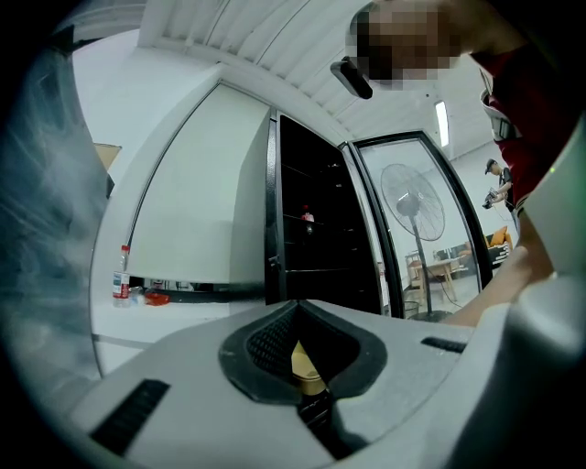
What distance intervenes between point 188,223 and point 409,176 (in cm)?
108.5

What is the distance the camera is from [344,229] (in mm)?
494

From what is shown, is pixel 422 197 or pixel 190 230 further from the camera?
pixel 190 230

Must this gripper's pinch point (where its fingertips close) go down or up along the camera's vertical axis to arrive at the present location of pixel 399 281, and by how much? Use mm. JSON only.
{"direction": "down", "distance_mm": 87}

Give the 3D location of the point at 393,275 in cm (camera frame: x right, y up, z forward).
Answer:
(27.9, -11.9, 33.8)

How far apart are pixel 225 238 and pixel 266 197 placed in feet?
1.943

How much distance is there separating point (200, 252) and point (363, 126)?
312.1cm

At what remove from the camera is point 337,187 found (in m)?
0.547

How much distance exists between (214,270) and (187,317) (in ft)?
0.897

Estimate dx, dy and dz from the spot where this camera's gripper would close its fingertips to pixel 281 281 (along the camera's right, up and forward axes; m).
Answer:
(-0.028, -0.015, 0.080)

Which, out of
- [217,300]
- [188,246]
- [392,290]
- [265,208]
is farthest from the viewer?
[217,300]

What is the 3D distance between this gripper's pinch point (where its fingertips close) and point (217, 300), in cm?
77.5

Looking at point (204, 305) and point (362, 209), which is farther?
point (204, 305)

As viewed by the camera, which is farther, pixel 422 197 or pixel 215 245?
pixel 215 245

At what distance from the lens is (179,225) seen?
584 mm

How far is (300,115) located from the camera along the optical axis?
5.444ft

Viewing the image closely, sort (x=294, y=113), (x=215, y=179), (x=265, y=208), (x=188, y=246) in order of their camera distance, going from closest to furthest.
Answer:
(x=265, y=208), (x=188, y=246), (x=215, y=179), (x=294, y=113)

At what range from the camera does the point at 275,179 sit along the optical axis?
25.9cm

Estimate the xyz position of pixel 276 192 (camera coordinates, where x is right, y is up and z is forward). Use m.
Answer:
(-0.034, 0.076, 0.249)

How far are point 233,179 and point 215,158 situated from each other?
200 millimetres

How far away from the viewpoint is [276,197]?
24.5 centimetres

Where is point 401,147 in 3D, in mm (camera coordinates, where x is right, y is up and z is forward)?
(466, 378, 461)

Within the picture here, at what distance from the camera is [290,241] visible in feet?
1.950

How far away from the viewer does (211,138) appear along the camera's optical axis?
810 millimetres

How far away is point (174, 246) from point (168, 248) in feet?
0.107

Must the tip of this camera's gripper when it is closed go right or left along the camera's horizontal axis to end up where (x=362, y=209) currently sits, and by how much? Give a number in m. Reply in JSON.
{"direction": "right", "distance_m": 0.229}

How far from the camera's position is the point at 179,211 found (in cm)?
59.7
